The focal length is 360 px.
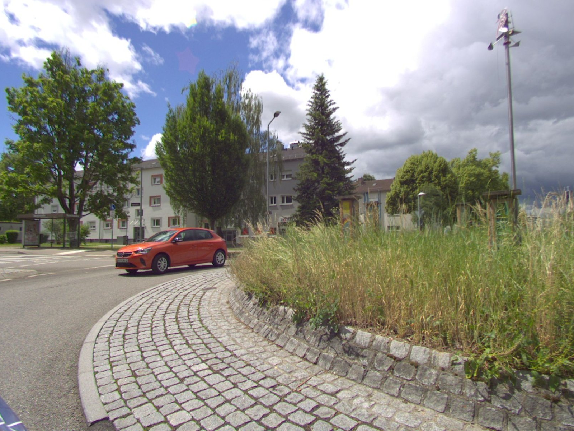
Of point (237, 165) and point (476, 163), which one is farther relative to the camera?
point (476, 163)

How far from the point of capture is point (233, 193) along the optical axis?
20287 millimetres

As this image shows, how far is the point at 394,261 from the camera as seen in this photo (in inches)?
148

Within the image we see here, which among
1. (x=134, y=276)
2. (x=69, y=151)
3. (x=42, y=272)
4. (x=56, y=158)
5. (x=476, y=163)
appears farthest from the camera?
(x=476, y=163)

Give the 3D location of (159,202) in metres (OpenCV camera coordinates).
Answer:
(-17.02, -1.67, 46.67)

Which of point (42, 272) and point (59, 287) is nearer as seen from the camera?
point (59, 287)

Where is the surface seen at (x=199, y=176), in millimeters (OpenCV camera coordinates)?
(-4717, -2031, 19072)

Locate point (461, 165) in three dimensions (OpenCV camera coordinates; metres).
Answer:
(31.50, -8.88, 66.43)

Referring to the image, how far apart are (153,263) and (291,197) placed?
29897 millimetres

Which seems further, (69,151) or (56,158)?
(69,151)

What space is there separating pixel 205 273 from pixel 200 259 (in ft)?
2.89

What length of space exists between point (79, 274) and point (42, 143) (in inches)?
760

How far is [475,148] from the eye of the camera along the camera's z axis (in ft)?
214

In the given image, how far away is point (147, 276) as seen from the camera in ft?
36.3

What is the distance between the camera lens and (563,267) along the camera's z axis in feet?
9.60

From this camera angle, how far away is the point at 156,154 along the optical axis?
64.9 ft

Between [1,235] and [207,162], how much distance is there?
5156cm

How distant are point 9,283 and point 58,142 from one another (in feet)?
75.2

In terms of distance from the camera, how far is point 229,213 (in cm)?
2073

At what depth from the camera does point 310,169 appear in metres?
33.4

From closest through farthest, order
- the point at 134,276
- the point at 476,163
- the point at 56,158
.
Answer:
the point at 134,276 < the point at 56,158 < the point at 476,163

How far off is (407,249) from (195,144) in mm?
17202

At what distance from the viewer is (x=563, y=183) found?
6183 mm
